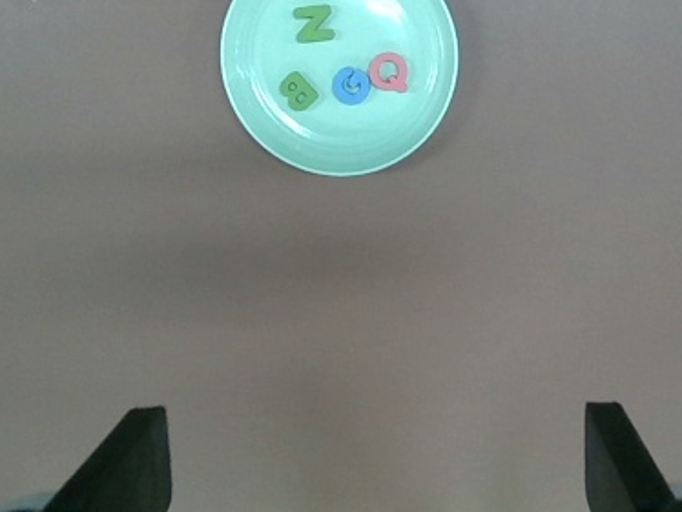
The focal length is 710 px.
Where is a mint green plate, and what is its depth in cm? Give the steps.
Location: (340, 55)
Edges: (221, 56), (456, 56)
Apparent size = 456 - 221 = 235 px
Physical size: about 19.6 cm
Distance = focal length * physical size / apparent size = 710 * 19.6 / 235 = 59.2 cm
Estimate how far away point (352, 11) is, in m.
0.600
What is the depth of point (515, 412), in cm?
66.6
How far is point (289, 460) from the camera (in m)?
0.681
